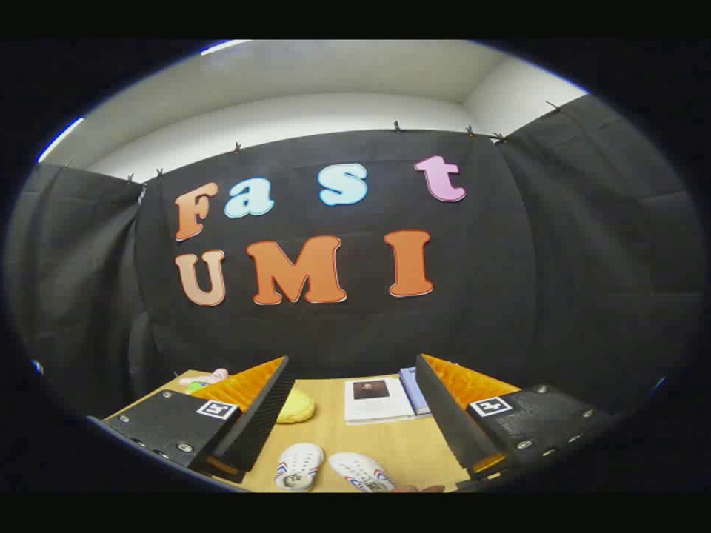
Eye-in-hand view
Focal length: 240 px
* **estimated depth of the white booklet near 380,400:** 63 centimetres
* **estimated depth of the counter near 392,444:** 43 centimetres
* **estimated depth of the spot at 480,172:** 87 centimetres
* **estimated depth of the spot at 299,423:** 53 centimetres
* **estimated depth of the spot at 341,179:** 88 centimetres
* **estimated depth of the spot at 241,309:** 88 centimetres
